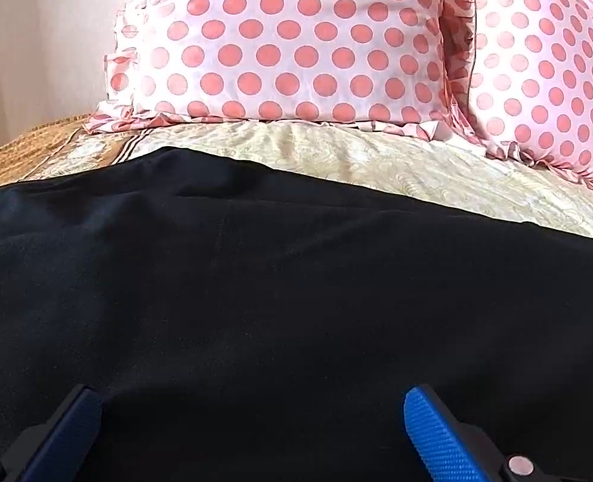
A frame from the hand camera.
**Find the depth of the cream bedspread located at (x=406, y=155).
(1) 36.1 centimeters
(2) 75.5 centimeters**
1

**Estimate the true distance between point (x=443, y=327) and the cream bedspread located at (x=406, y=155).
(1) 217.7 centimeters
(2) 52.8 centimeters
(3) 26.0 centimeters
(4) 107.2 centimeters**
3

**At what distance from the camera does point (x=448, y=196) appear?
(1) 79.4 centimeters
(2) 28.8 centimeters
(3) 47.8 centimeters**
2

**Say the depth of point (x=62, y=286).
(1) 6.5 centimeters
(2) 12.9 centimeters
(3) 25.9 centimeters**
2

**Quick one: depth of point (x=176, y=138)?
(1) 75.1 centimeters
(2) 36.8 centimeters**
2

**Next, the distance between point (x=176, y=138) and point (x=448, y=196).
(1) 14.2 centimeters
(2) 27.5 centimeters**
2

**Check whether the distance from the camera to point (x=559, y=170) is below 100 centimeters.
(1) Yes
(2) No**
1

